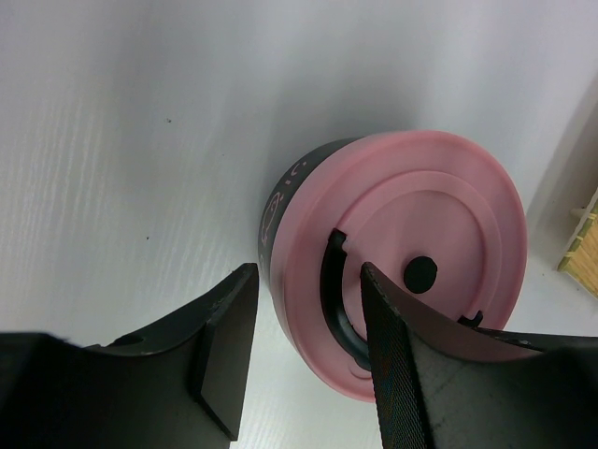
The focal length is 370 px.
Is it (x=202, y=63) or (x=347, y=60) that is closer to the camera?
(x=202, y=63)

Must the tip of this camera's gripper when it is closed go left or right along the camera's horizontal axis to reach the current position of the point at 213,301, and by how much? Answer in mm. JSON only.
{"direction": "left", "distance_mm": 26}

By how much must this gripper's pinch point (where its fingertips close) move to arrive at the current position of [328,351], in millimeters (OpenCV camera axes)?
(9, 33, 2)

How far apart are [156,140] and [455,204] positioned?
144 millimetres

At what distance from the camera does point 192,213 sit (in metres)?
0.194

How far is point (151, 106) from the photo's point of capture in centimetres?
17.7

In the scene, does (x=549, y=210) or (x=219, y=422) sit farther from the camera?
(x=549, y=210)

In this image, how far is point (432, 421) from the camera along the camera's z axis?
0.212ft

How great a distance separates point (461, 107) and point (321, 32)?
10.1cm

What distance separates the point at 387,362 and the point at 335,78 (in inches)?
6.20

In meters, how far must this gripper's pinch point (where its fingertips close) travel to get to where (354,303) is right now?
0.024

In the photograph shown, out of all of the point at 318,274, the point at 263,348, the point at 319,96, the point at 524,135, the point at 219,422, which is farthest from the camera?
the point at 524,135

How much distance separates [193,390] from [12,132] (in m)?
0.160

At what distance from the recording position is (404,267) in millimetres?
155

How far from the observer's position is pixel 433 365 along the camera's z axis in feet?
0.198

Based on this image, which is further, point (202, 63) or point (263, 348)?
point (263, 348)

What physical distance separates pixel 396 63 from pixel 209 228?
14.2 centimetres

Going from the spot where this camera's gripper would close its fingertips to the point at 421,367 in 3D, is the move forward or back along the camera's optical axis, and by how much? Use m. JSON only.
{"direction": "back", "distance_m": 0.083}

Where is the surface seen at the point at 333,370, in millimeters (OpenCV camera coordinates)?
(12, 62, 154)

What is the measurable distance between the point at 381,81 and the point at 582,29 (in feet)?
0.510

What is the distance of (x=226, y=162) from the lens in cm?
19.3

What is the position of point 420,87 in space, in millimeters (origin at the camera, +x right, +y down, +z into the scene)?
(70, -83, 218)

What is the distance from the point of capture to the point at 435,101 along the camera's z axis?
0.223 m

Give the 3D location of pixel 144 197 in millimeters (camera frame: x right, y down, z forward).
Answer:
(-81, -14, 185)

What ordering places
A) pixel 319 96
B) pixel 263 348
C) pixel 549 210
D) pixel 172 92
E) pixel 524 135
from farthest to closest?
pixel 549 210, pixel 524 135, pixel 263 348, pixel 319 96, pixel 172 92

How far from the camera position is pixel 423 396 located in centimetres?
6.5

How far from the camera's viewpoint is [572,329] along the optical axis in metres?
0.314
